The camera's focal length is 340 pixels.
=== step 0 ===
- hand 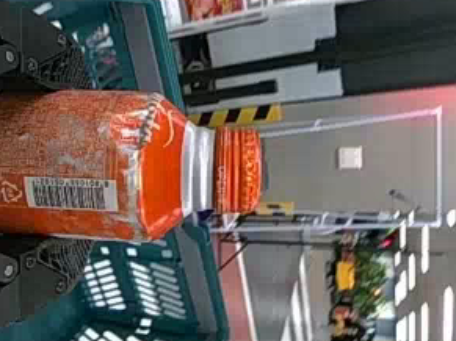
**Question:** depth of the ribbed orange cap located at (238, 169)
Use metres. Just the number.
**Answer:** 0.143

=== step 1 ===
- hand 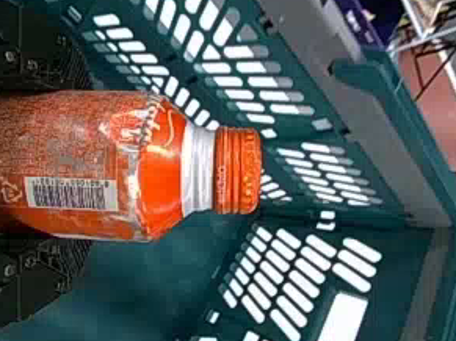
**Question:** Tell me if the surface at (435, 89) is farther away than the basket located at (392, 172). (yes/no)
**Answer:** Yes.

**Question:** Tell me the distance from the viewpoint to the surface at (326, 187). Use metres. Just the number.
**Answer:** 0.309

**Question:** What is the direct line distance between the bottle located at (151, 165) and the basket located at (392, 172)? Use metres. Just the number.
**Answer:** 0.183

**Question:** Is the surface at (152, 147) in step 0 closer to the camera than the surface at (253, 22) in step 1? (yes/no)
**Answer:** Yes.

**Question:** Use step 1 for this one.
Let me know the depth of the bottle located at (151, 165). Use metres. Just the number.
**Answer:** 0.130

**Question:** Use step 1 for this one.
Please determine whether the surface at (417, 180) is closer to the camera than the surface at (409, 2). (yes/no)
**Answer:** Yes.

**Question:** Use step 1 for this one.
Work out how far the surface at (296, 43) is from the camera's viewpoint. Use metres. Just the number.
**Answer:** 0.189

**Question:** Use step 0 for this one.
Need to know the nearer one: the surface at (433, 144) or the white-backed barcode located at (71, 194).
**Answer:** white-backed barcode located at (71, 194)

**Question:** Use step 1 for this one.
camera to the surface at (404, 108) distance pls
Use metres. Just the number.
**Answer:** 0.198

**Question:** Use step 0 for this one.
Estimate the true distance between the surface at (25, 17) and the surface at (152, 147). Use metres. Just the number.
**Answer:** 0.067

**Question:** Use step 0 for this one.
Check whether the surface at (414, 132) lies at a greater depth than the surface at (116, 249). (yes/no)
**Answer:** Yes.

